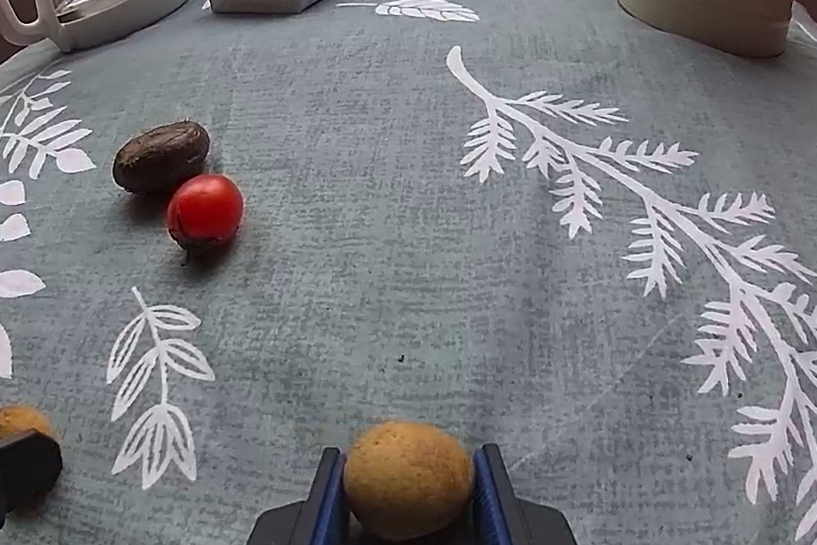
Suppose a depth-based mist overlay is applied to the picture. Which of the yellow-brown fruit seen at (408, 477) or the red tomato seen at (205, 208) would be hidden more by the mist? the red tomato
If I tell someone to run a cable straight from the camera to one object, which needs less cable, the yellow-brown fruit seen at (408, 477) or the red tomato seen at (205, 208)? the yellow-brown fruit
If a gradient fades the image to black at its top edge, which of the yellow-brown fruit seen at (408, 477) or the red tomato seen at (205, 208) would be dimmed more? the red tomato
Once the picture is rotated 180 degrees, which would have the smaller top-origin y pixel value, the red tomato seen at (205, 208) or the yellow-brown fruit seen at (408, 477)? the yellow-brown fruit
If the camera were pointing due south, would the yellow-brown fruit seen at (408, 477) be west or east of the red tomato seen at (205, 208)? west
